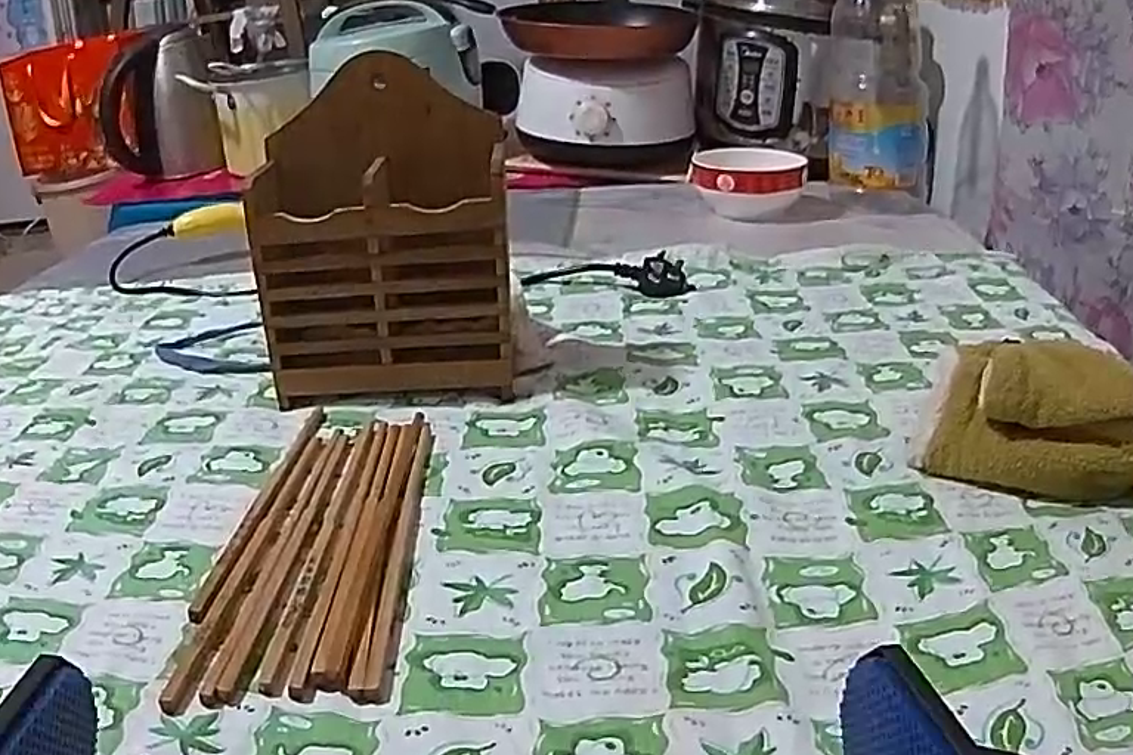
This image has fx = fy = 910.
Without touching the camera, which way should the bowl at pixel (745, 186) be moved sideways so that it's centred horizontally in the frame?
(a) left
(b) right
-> (a) left
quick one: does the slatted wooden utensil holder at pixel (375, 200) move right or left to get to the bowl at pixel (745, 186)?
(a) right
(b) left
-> (a) right
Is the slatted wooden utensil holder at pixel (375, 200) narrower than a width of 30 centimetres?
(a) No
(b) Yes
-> (b) Yes
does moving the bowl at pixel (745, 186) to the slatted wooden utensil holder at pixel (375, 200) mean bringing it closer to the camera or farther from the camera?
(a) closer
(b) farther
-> (a) closer
